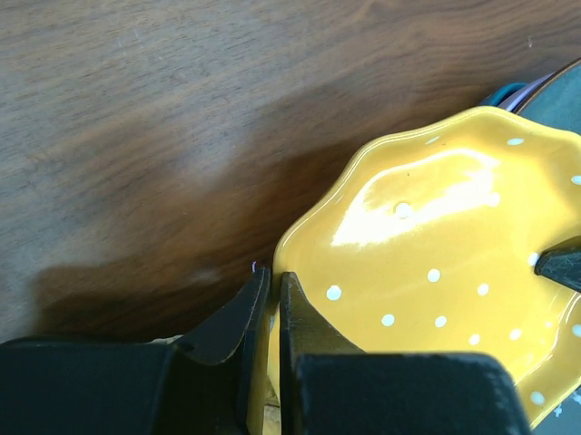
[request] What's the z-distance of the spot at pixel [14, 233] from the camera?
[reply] 15.6 cm
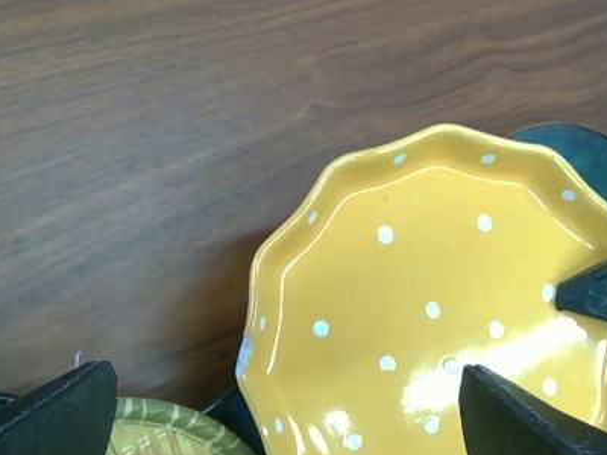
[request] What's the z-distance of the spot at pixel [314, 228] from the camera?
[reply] 25.8 cm
